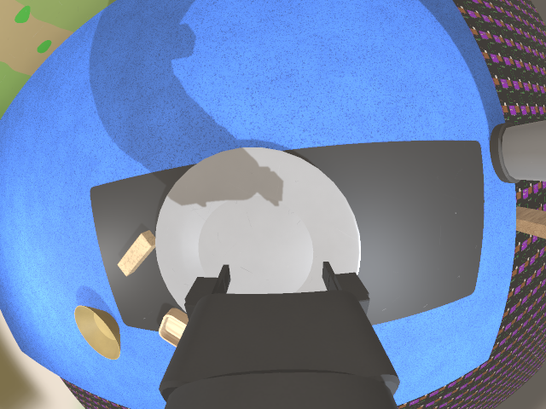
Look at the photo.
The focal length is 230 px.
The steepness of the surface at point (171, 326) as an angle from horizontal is 1°.
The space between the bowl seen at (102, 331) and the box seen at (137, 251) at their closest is 4 inches.
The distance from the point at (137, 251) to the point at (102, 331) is 9 inches.
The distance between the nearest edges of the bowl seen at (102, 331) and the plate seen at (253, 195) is 6 inches.
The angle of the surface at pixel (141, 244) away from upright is 90°.
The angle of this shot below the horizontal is 82°.
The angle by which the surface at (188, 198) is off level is 21°.
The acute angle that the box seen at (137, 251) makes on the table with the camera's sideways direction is 42°.
